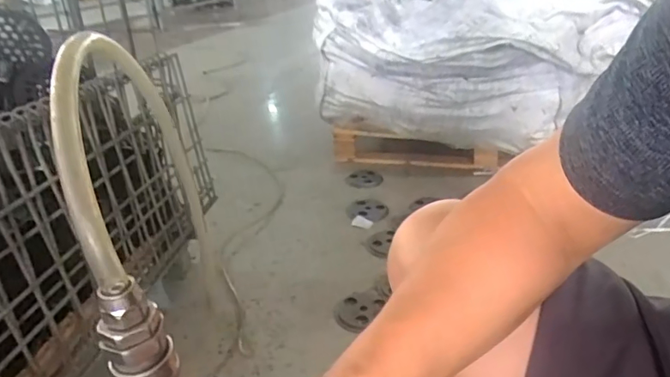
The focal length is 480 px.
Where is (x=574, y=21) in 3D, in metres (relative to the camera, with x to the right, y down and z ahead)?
(0.636, -0.444, 1.244)

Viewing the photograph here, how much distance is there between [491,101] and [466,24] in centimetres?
24.7

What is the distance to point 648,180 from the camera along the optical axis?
28.7 cm

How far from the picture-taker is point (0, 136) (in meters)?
0.609

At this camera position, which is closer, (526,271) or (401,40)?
(526,271)

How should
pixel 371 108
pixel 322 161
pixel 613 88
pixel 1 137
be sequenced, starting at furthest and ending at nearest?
pixel 322 161 > pixel 371 108 > pixel 1 137 > pixel 613 88

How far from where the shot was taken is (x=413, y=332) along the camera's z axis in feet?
1.043

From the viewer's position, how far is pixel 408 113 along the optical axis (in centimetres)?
145.4

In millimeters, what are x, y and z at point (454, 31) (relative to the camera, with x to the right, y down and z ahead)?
(309, -406, 1230)

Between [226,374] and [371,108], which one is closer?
[226,374]

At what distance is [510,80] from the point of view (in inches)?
51.65

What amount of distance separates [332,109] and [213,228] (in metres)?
0.585

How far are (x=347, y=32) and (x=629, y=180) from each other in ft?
4.273

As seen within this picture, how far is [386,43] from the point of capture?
4.338 ft

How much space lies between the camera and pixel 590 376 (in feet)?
1.231

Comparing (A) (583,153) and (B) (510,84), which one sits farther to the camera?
(B) (510,84)

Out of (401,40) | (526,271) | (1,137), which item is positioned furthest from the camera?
(401,40)

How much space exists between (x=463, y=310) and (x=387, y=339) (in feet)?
0.190

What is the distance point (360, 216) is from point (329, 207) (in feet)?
0.384

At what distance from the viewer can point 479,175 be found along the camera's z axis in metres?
1.574

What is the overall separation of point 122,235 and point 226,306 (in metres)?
0.335

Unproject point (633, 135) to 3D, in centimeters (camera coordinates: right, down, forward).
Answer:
(18.3, -3.3, 28.6)

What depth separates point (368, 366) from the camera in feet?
1.003
